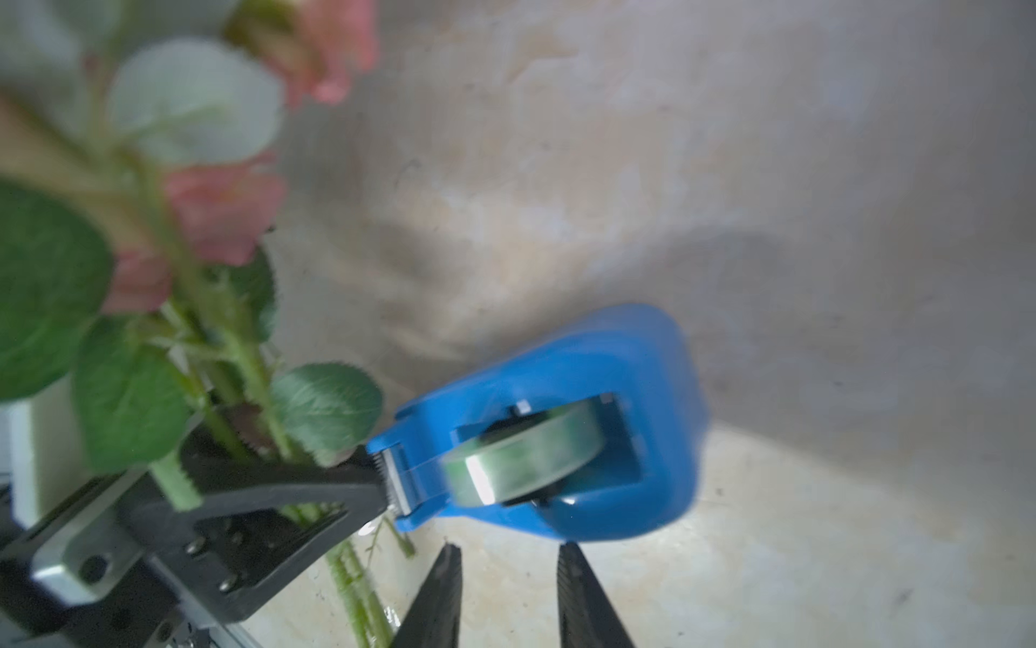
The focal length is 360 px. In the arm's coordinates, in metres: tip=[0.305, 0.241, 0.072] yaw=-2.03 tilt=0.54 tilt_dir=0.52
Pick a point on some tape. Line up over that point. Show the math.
Tape: at (527, 460)
Where the gripper would land: (532, 516)
Offset right in the image ≈ 0.003 m
Offset up in the image ≈ 0.021 m
Image right, in the arm's axes = (cos(yaw), sin(yaw)) = (cos(-2.03), sin(-2.03)) = (-0.443, -0.896)
Image up, in the arm's axes = (-sin(yaw), cos(yaw)) = (0.896, -0.443)
Move = offset right · image right + offset up · image up = 0.003 · (-0.443, -0.896) + 0.021 · (0.896, -0.443) = (0.017, -0.012) m
New position = tip + move = (0.305, 0.241) + (0.017, -0.012) = (0.322, 0.229) m
Length of the move = √(0.017² + (-0.012)²) = 0.021 m
Lined up to begin with (within 0.02 m)? 0.021 ≥ 0.02, so no
